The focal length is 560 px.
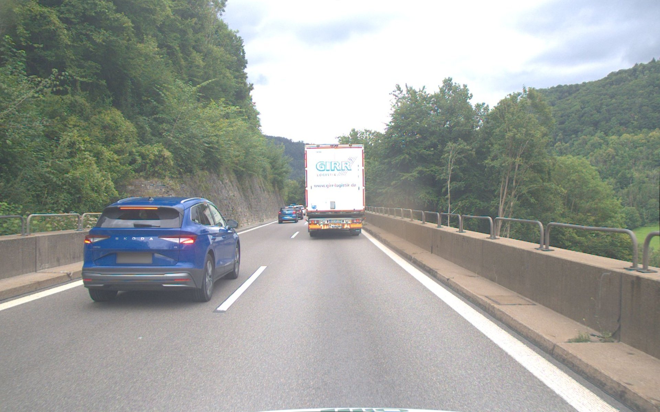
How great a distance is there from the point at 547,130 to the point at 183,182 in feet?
169

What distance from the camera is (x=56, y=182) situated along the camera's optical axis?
1994cm

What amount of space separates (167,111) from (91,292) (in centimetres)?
2188

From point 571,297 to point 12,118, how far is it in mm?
15585

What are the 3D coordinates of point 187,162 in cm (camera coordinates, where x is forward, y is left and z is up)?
(2913, 777, 200)

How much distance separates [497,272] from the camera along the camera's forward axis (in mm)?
9977

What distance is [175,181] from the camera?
26.3m

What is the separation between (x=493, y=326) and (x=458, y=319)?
0.53m

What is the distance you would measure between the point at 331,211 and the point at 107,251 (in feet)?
54.2

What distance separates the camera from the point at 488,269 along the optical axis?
10518mm

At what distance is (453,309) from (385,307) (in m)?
0.99

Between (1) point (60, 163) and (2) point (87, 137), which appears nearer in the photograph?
(1) point (60, 163)

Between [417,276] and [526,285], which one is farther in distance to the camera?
[417,276]

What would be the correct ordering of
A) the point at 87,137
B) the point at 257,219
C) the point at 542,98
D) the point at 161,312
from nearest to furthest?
the point at 161,312
the point at 87,137
the point at 257,219
the point at 542,98

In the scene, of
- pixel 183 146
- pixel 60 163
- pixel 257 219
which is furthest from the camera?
pixel 257 219

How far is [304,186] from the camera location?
23.1 meters

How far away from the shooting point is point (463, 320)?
24.1 ft

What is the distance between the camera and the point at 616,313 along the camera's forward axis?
19.5ft

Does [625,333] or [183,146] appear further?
[183,146]

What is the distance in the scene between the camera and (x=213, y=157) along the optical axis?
34051 millimetres

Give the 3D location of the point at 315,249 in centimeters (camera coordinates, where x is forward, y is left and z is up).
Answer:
(1905, 67, -153)

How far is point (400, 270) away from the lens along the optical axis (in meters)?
12.9

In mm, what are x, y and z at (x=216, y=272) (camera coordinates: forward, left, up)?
(9065, 1942, -1080)
